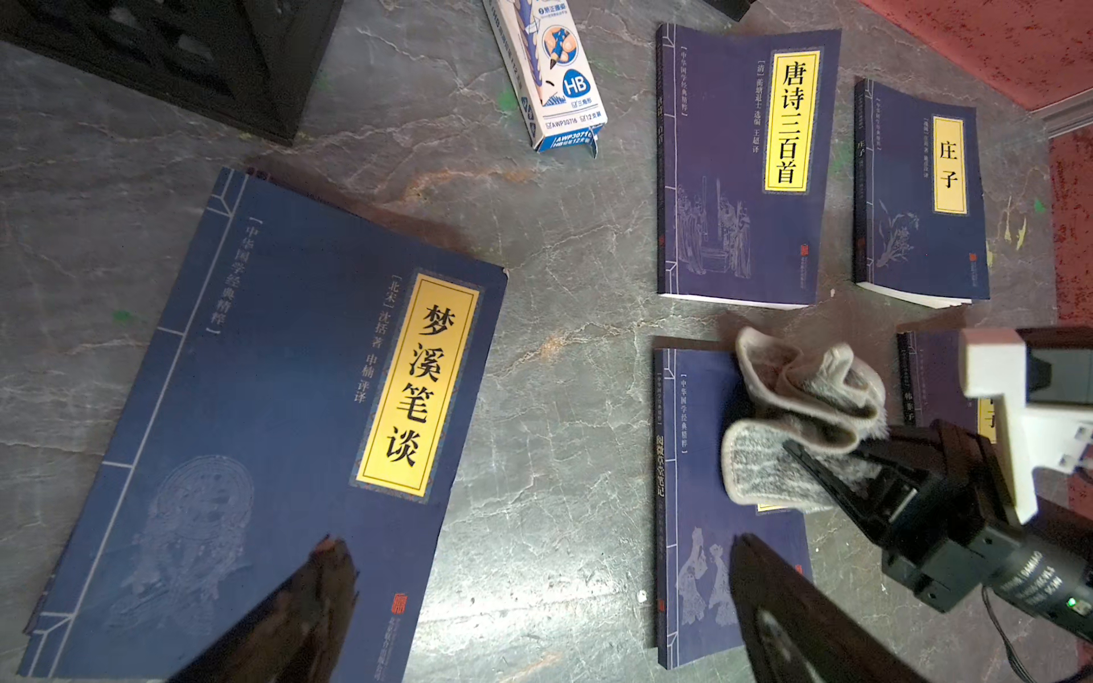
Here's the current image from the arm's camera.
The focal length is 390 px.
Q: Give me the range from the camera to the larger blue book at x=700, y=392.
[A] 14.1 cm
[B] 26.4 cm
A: B
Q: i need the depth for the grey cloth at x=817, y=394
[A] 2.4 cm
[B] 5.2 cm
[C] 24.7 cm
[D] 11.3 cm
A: C
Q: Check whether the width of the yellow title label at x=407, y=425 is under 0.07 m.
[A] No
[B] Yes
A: B
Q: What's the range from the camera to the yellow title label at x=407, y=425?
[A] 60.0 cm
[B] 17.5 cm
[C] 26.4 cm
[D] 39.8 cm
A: B
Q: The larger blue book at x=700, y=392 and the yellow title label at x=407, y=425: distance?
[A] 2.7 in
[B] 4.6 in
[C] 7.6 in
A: C
